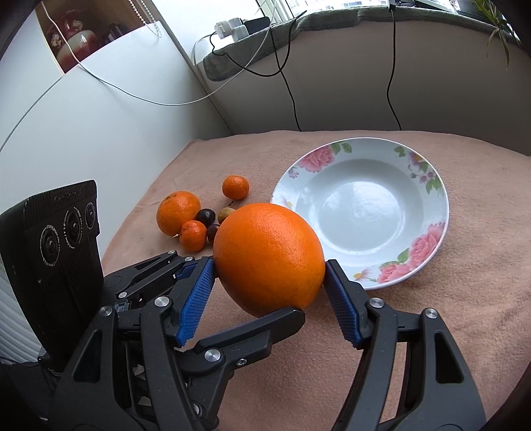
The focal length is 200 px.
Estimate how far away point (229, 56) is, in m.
0.394
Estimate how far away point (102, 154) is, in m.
0.330
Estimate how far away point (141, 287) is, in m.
0.117
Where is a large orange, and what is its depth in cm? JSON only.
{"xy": [268, 253], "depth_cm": 9.3}
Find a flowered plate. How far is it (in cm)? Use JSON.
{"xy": [373, 201], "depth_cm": 19.5}
